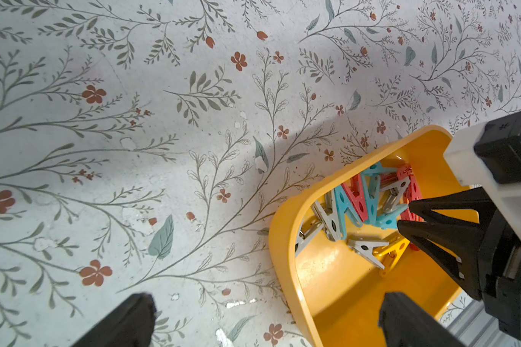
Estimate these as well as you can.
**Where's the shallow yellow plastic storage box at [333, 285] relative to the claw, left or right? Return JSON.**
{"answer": "right"}

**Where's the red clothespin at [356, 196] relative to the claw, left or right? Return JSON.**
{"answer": "right"}

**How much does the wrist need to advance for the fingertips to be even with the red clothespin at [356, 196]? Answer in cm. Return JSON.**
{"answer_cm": 17.9}

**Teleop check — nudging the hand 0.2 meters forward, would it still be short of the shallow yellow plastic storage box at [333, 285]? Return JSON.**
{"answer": false}

